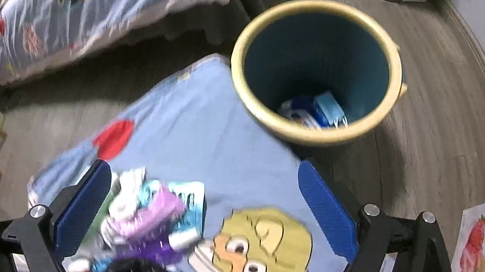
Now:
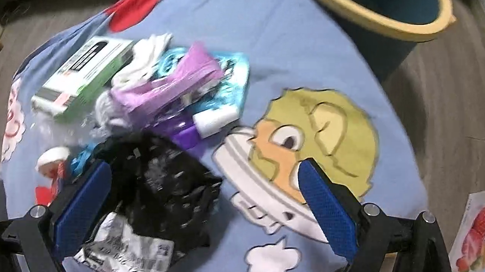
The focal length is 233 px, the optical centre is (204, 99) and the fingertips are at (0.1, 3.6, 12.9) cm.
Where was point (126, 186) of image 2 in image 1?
out of view
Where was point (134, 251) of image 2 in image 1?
out of view
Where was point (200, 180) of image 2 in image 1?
out of view
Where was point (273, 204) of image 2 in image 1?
out of view
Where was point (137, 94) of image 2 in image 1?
[128, 223]
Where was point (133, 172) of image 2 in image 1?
out of view
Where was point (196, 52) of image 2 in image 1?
[163, 192]
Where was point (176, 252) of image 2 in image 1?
out of view
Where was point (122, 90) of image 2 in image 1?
[116, 220]
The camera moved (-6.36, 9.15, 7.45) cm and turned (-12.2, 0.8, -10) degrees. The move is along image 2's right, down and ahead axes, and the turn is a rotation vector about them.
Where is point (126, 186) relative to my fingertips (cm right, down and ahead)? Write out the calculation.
In image 1: out of view, so can't triangulate
Depth ≈ 15.1 cm
Right of the camera ≈ -5.5 cm
Down from the camera ≈ 6.2 cm
Offset = (right, down, depth) - fingertips = (-5.5, 6.2, 15.1) - (0.1, 3.6, 12.9) = (-5.6, 2.6, 2.2) cm
Would the fingertips close on that exact spot? no
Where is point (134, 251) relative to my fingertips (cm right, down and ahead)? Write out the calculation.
In image 1: out of view, so can't triangulate
Depth ≈ 13.5 cm
Right of the camera ≈ -5.0 cm
Down from the camera ≈ 10.9 cm
Offset = (right, down, depth) - fingertips = (-5.0, 10.9, 13.5) - (0.1, 3.6, 12.9) = (-5.1, 7.3, 0.6) cm
Would the fingertips close on that exact spot? no
